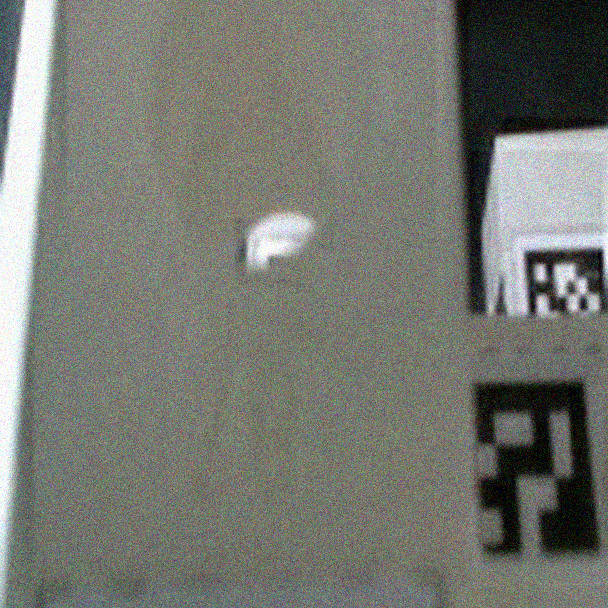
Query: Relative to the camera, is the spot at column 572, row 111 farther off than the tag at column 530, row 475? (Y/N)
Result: Y.
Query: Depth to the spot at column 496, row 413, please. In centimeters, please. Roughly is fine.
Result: 9 cm.
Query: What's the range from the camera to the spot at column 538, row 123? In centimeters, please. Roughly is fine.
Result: 21 cm.
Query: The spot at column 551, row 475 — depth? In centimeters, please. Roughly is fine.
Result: 8 cm.
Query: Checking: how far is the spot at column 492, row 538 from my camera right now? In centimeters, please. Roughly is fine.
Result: 8 cm.
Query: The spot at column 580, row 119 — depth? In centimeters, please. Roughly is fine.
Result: 21 cm.
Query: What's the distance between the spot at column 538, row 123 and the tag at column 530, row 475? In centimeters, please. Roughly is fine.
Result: 15 cm.
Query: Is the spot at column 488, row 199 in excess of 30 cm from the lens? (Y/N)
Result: N.
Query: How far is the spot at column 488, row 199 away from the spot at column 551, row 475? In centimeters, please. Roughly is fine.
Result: 11 cm.
